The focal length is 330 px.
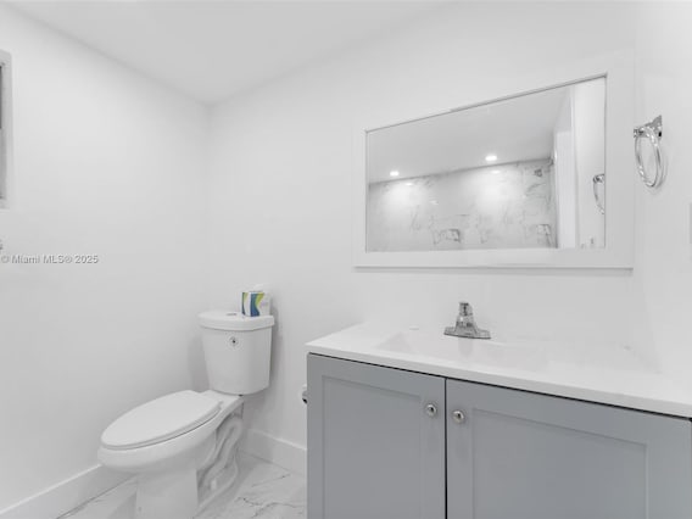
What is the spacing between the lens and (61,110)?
1.45m

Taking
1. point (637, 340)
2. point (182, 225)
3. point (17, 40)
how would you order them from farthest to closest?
point (182, 225), point (17, 40), point (637, 340)

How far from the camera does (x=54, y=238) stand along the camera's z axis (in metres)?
1.43

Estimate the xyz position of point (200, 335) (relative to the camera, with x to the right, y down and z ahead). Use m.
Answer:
(-0.92, 0.48, 2.05)

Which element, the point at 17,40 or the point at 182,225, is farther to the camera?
the point at 182,225

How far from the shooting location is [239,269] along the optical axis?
1.96m

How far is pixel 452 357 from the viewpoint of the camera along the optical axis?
47.6 inches

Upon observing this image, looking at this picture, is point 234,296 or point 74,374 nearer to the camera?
point 74,374

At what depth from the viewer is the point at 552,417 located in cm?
78

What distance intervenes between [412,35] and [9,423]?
91.0 inches

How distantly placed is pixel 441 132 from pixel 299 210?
772 millimetres

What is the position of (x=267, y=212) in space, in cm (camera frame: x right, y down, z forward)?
(-44, -26, 185)

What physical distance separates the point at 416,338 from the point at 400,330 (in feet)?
0.26

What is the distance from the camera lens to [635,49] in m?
1.06

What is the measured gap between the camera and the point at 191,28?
1.46 metres

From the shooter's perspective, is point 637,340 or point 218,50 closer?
point 637,340

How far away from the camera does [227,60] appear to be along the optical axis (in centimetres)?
167

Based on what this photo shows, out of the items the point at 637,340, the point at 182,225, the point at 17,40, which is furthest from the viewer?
the point at 182,225

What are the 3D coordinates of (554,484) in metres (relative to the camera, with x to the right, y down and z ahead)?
(0.47, 0.50, 0.77)

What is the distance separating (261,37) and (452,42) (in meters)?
0.84

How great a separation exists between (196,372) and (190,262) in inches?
26.7

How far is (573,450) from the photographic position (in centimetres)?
76

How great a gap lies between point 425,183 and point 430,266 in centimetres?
35
